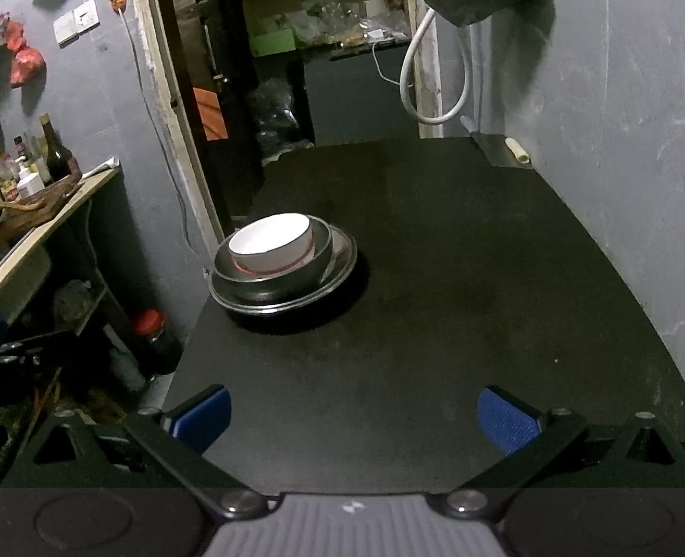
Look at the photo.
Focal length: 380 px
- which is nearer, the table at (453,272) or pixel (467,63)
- The table at (453,272), by the look of it.
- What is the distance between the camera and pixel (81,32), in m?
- It's 0.771 meters away.
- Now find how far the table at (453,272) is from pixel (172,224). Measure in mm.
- About 1052 millimeters apart.
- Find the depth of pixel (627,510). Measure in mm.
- Looks like 40 millimeters.
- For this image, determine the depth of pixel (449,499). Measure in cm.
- Depth: 5.2 centimeters.
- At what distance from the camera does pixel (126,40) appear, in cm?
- Looks like 81.6 centimeters.
